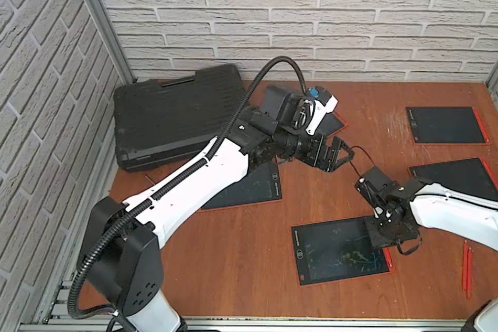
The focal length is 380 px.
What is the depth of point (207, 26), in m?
1.114
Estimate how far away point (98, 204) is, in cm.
46.1
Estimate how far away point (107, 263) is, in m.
0.467
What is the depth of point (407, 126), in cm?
112.1
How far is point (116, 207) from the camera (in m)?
0.459
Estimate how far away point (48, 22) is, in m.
0.848
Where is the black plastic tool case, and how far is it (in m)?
(167, 118), 1.064 m
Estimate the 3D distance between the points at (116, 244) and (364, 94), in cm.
87.8
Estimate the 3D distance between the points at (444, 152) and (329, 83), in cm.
40.9
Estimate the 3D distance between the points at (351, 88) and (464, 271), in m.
0.606
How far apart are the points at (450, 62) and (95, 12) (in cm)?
106.5
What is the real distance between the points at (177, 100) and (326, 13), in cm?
51.0
